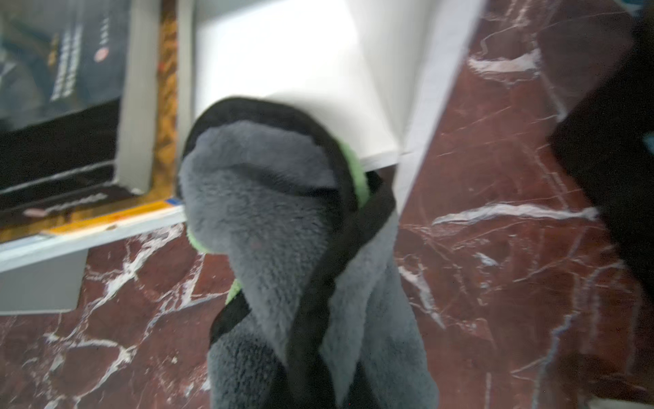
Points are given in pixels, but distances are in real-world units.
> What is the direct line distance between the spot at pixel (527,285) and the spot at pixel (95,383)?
0.366 metres.
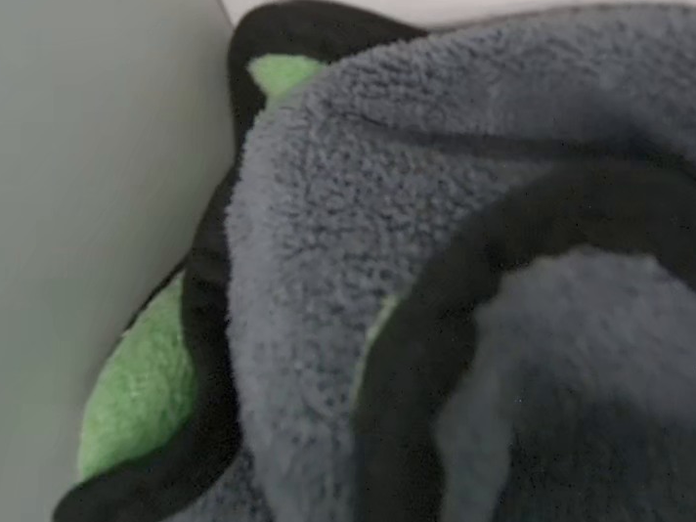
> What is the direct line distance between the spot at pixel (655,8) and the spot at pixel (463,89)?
0.028 metres.
